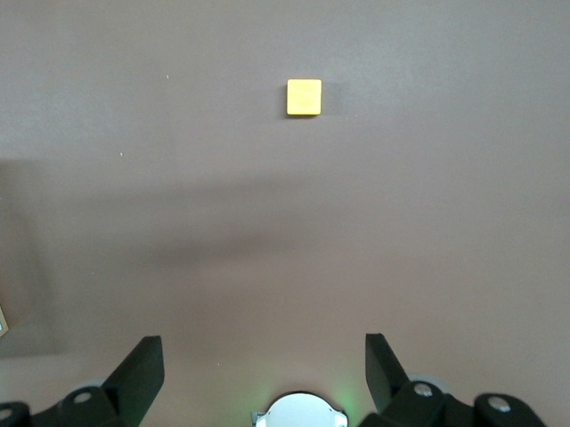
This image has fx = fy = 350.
**Question:** how far to strafe and how far to raise or lower to aim at the yellow block at (304, 91)
A: left by 0.039 m, then down by 0.202 m B: right by 0.039 m, then down by 0.202 m C: left by 0.039 m, then up by 0.202 m D: right by 0.039 m, then up by 0.202 m
**Answer:** D

**Question:** how far ahead along the gripper direction is the yellow block at (304, 91)
A: 0.371 m B: 0.246 m C: 0.163 m
**Answer:** A

